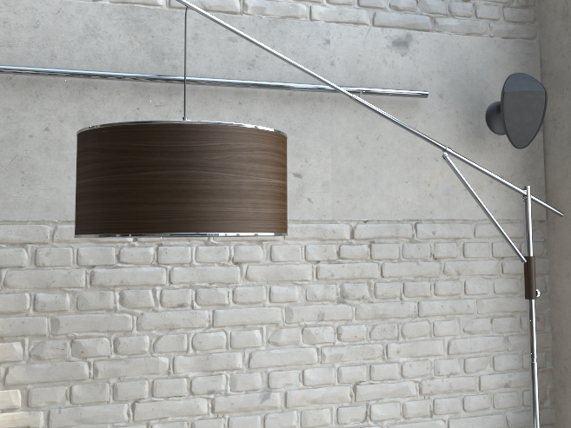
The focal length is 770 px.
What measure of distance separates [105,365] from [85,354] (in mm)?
77

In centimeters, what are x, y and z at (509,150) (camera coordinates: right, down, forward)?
(95, -27, 321)

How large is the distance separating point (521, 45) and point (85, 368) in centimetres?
218

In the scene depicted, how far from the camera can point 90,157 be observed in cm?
190

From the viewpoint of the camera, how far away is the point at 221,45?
2868 millimetres

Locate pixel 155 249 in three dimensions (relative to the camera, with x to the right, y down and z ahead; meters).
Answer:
(-0.46, 0.12, 2.79)

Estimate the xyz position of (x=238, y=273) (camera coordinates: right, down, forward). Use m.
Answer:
(-0.17, 0.22, 2.86)

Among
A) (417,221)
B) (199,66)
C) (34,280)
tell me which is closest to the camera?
(34,280)

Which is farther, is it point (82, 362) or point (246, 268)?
point (246, 268)

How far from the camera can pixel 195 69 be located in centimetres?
284

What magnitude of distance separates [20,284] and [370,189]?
4.32 feet

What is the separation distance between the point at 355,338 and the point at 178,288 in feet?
2.31

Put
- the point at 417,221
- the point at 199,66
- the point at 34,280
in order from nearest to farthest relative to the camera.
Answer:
the point at 34,280 < the point at 199,66 < the point at 417,221

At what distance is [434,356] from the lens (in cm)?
308

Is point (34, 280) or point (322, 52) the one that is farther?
point (322, 52)

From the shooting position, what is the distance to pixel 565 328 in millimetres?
3146

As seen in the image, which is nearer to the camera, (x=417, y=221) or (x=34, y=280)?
(x=34, y=280)

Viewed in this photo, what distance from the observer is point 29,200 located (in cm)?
266

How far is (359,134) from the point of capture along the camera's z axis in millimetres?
3016

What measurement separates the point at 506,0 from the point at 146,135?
6.72 ft

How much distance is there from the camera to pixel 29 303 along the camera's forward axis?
8.73 ft

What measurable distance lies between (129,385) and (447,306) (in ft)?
4.14

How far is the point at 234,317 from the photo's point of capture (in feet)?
9.35
